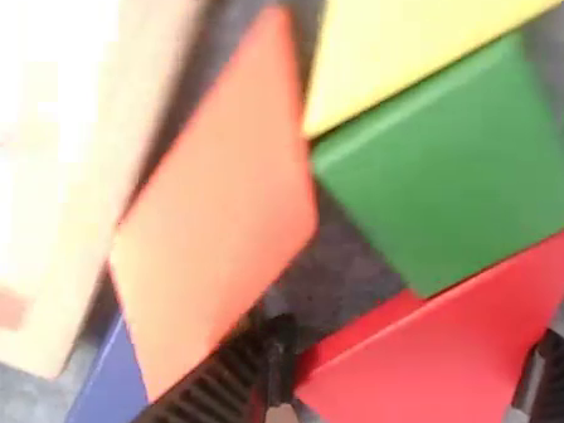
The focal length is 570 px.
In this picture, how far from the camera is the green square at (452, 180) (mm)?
88 millimeters

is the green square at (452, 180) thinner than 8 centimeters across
yes

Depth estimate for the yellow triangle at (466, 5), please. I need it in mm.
74 millimeters

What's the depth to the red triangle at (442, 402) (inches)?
4.6 inches

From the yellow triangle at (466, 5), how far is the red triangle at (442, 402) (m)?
0.077 meters

